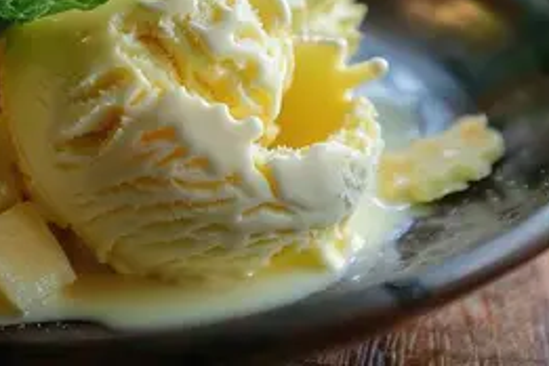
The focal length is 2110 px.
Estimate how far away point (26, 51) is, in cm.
32.2
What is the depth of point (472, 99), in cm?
38.1
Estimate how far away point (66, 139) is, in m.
0.31
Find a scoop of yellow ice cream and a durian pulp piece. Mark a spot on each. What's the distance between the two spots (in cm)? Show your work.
Scoop of yellow ice cream: pixel (192, 123), depth ≈ 31.0 cm
Durian pulp piece: pixel (440, 163), depth ≈ 35.0 cm
Difference in the image plane ≈ 4.1 cm
Depth difference = 35.0 - 31.0 = 4.0 cm
Total distance = sqrt(difference in the image plane^2 + depth difference^2) = sqrt(4.1^2 + 4.0^2) = 5.7 cm
